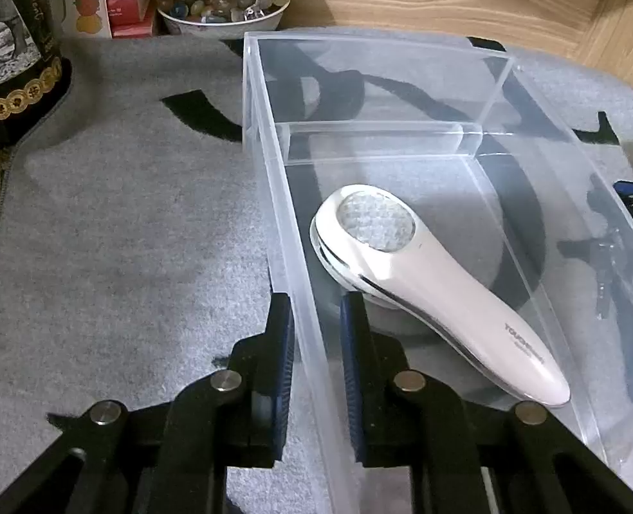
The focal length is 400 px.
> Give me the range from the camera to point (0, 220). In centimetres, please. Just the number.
16.9
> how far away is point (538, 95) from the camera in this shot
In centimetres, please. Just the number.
18.3
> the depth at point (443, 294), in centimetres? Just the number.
15.6
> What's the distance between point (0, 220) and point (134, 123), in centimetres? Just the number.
10.3
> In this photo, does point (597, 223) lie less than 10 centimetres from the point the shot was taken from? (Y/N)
N.
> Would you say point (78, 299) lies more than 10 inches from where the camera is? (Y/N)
N.
